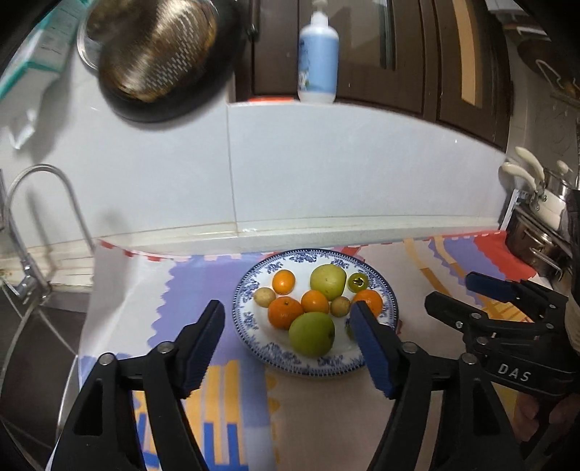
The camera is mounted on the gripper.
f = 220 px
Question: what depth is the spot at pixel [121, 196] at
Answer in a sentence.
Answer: That's 29.2 cm.

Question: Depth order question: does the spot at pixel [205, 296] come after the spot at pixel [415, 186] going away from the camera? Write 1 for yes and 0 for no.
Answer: 0

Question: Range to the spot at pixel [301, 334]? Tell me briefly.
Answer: About 20.7 cm from the camera.

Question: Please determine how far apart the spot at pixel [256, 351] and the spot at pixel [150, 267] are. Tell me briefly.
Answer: Straight line: 23.9 cm.

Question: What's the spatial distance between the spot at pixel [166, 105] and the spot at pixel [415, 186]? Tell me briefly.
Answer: Around 42.4 cm.

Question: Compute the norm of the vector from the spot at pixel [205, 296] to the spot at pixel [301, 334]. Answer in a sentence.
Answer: I get 16.0 cm.

